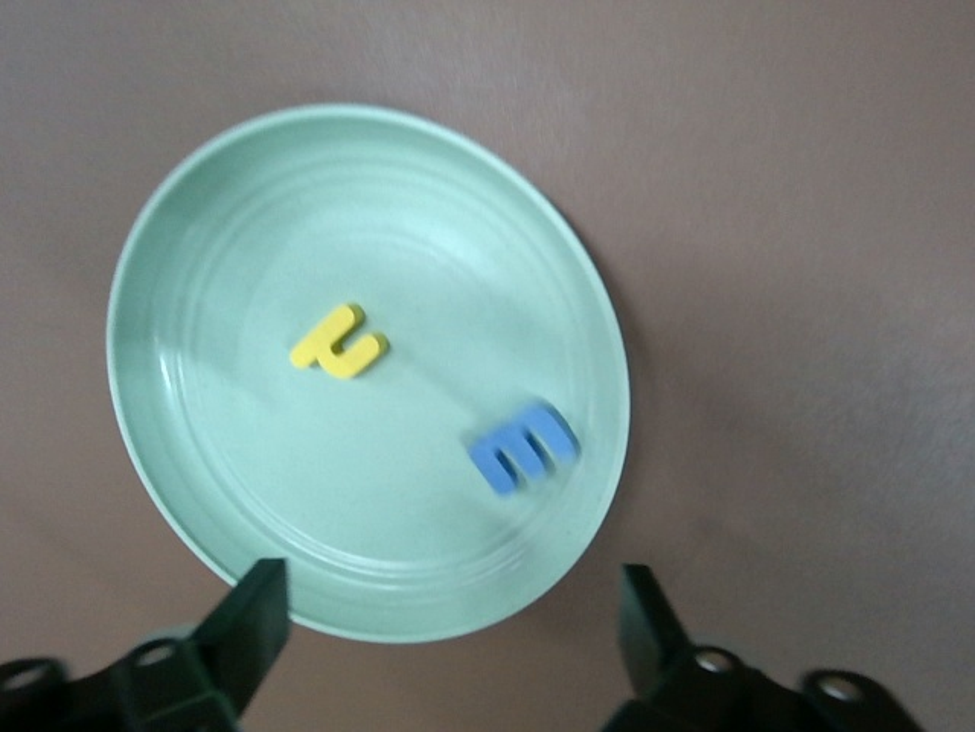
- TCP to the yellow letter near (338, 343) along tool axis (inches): 2.8
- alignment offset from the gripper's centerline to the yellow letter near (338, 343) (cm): left: 4.9, then up: 6.7
